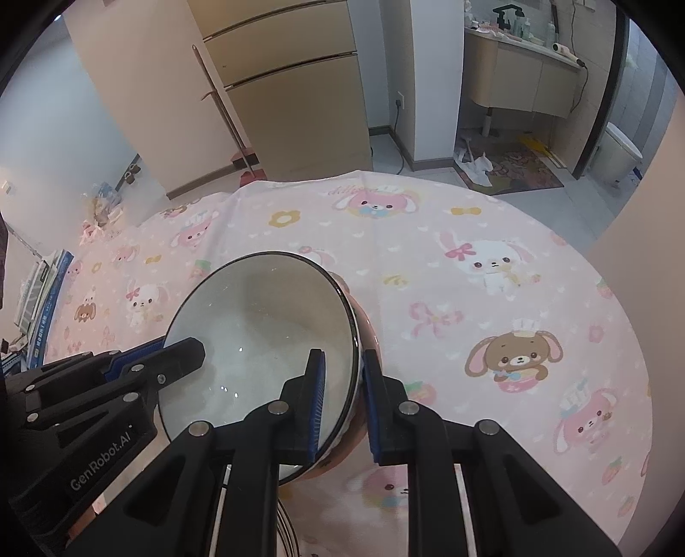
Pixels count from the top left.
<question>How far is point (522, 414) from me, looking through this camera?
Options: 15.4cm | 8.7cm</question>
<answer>15.4cm</answer>
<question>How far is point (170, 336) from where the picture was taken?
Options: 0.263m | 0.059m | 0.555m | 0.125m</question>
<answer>0.125m</answer>
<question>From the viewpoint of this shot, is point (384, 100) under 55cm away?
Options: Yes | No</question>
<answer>No</answer>
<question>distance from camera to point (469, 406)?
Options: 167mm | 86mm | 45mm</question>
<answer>167mm</answer>
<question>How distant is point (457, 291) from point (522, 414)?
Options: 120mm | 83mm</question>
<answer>120mm</answer>
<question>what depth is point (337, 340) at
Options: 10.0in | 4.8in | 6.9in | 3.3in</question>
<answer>4.8in</answer>
